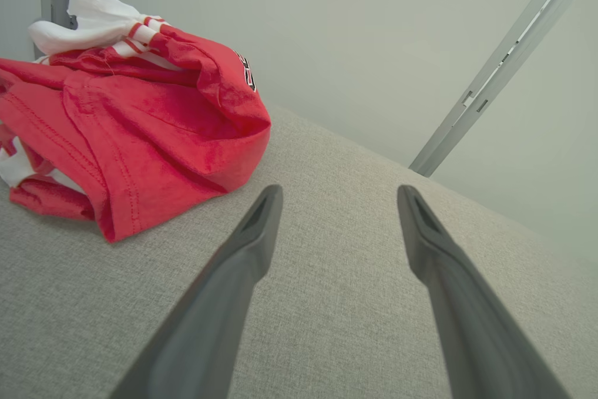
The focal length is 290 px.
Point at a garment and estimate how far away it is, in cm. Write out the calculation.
Position in the image: (127, 123)
Endpoints: (69, 3), (168, 220)
Size in pixels = √((168 − 69)² + (220 − 3)²) = 239 px
Real size ≈ 18.6 cm
Depth = focal length × real size / size in pixels = 290 × 18.6 / 239 = 22.6 cm
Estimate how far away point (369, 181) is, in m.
0.389
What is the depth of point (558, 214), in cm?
85.9
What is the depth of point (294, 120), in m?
0.454
